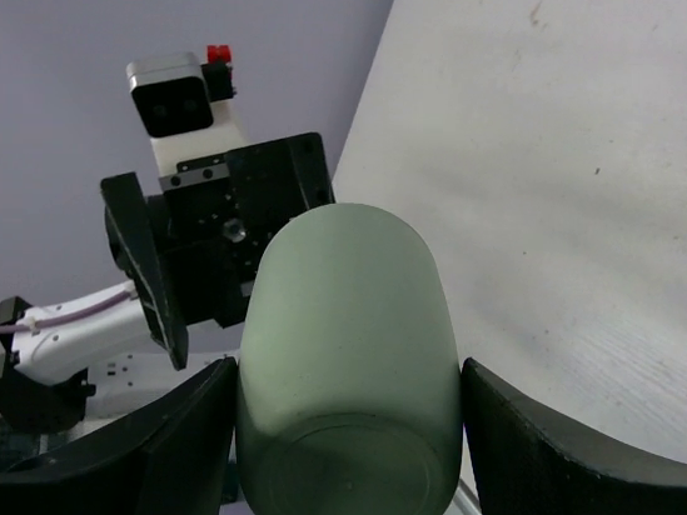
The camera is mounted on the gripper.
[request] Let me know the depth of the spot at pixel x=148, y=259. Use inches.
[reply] approximately 10.6 in
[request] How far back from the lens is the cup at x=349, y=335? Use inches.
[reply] approximately 4.7 in
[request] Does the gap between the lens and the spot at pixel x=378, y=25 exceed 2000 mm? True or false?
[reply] false
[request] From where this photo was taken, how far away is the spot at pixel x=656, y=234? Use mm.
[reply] approximately 384 mm
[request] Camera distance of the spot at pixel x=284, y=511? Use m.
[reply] approximately 0.117 m
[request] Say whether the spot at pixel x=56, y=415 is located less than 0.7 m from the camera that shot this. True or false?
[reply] true
